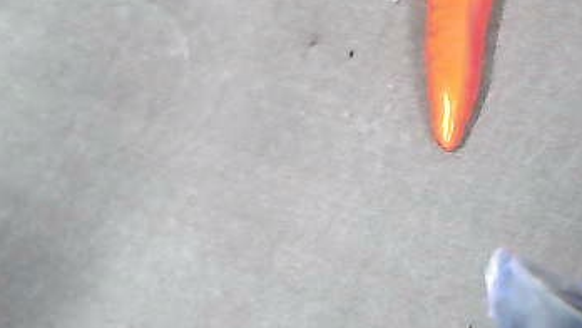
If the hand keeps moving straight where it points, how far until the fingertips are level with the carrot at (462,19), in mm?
Around 266 mm to go.
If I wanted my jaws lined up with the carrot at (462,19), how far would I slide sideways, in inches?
It comes to 4.6 in to the right.
